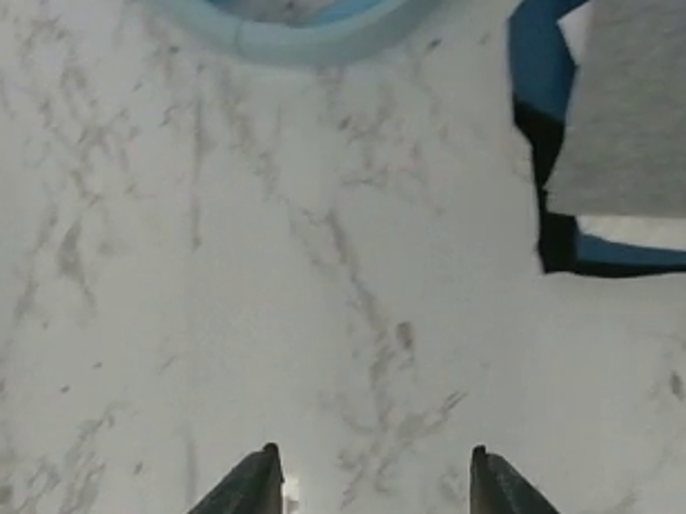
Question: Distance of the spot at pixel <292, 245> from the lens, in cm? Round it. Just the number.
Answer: 45

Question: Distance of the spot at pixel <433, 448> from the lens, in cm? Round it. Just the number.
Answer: 41

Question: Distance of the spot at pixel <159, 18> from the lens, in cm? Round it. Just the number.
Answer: 49

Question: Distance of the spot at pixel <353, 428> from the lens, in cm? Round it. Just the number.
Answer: 42

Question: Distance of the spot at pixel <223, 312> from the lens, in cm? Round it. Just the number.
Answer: 45

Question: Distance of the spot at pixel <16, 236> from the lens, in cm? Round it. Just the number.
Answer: 49

